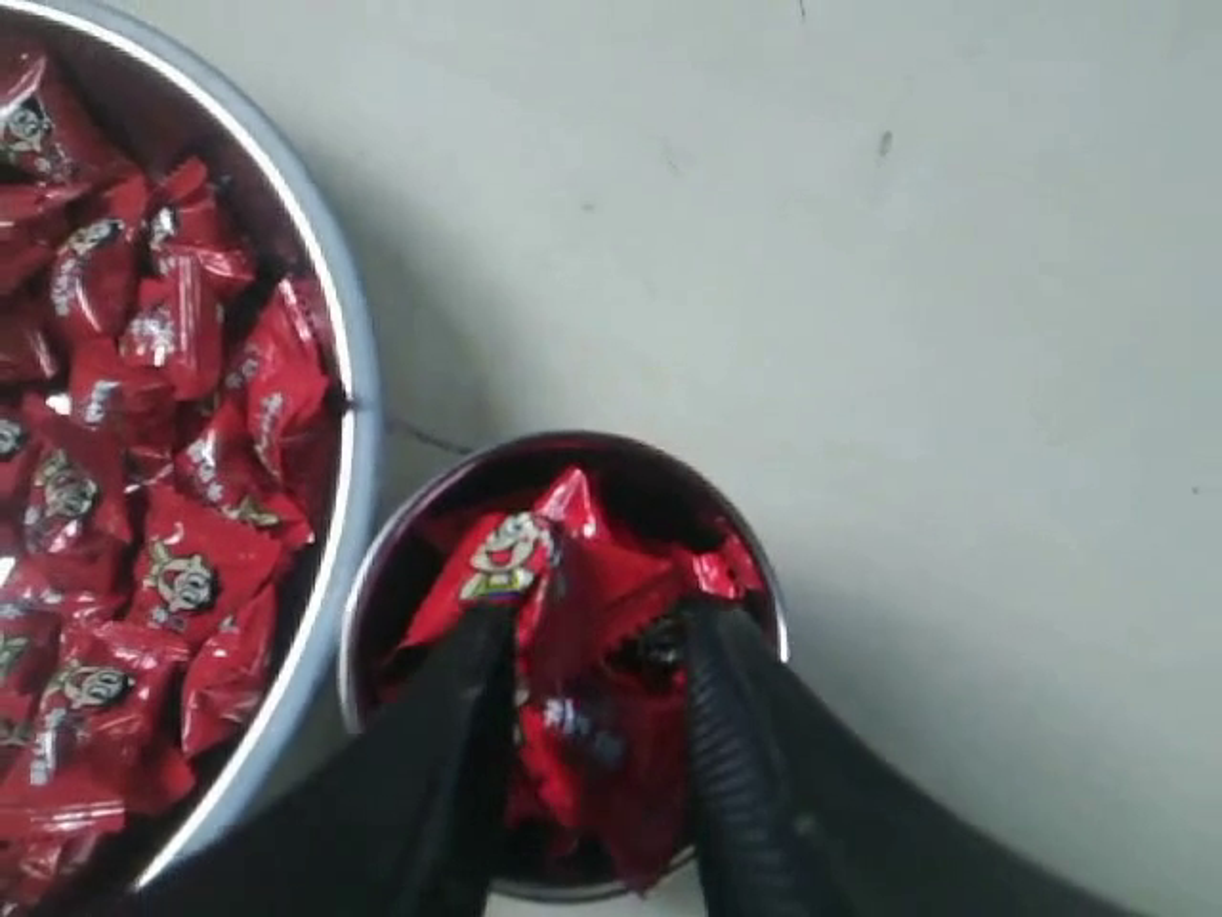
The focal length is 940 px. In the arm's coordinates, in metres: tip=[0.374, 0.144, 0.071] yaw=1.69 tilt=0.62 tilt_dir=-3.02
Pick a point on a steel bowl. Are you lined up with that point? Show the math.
Steel bowl: at (159, 100)
Where the gripper would land if lowered straight down: (601, 669)
Error right in the image: about -0.104 m
Error up in the image: about 0.125 m
Image right, in the arm's axes = (cos(yaw), sin(yaw)) = (cos(1.69), sin(1.69)) = (-0.119, 0.993)
Image up, in the arm's axes = (-sin(yaw), cos(yaw)) = (-0.993, -0.119)
Move = error right * image right + error up * image up = -0.104 * (-0.119, 0.993) + 0.125 * (-0.993, -0.119) = (-0.112, -0.118) m
Target = tip + move = (0.374, 0.144) + (-0.112, -0.118) = (0.262, 0.026) m
Length of the move = sqrt((-0.112)^2 + (-0.118)^2) = 0.163 m
Lined up (within 0.02 m)? 0.163 >= 0.02, so no
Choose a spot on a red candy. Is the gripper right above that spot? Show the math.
Red candy: at (201, 564)
Where the gripper would land if lowered straight down: (601, 669)
Error right in the image: about -0.081 m
Error up in the image: about 0.020 m
Image right, in the arm's axes = (cos(yaw), sin(yaw)) = (cos(1.69), sin(1.69)) = (-0.119, 0.993)
Image up, in the arm's axes = (-sin(yaw), cos(yaw)) = (-0.993, -0.119)
Move = error right * image right + error up * image up = -0.081 * (-0.119, 0.993) + 0.020 * (-0.993, -0.119) = (-0.010, -0.083) m
Target = tip + move = (0.374, 0.144) + (-0.010, -0.083) = (0.364, 0.061) m
Length of the move = sqrt((-0.010)^2 + (-0.083)^2) = 0.084 m
Lined up (within 0.02 m)? 0.084 >= 0.02, so no
